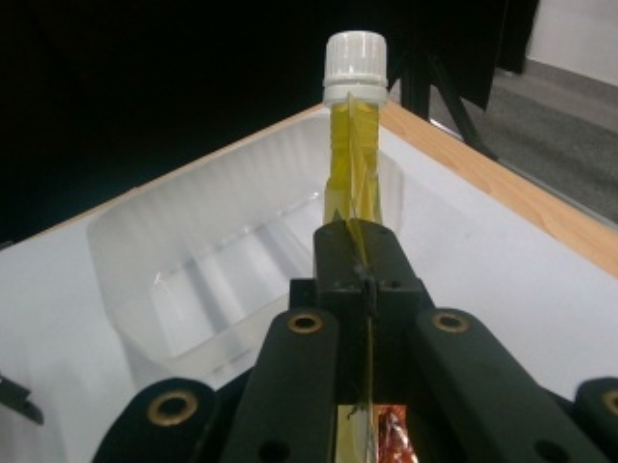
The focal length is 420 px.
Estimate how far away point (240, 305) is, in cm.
37.2
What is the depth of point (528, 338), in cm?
31.1
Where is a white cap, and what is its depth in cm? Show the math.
Location: (356, 49)
Opposite edges: (355, 31), (355, 97)
Size in pixels = 97 - 31 = 66 px
Actual size ≈ 2.0 cm
Distance from the camera = focal length * actual size / size in pixels = 420 * 2.0 / 66 = 12.7 cm
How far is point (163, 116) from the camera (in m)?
1.264
